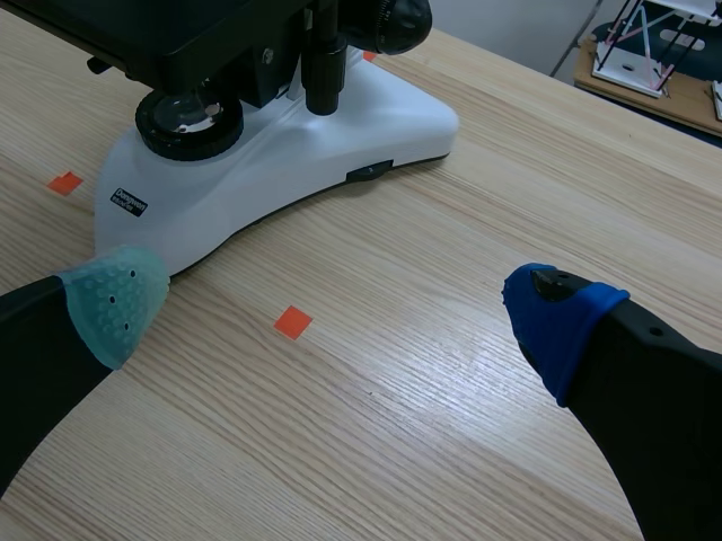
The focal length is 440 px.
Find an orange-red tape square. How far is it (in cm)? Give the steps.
Pixel: (295, 322)
Edge pixels: (284, 334), (301, 310)
Apparent span = √((301 − 284)² + (334 − 310)²) = 29 px
Physical span ≈ 2.0 cm
Distance = focal length × physical span / apparent span = 440 × 2.0 / 29 = 30.3 cm
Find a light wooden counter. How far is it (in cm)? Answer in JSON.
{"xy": [451, 395], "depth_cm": 28.9}
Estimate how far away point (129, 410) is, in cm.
26.2
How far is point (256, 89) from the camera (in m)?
0.273
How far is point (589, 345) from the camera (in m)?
0.088
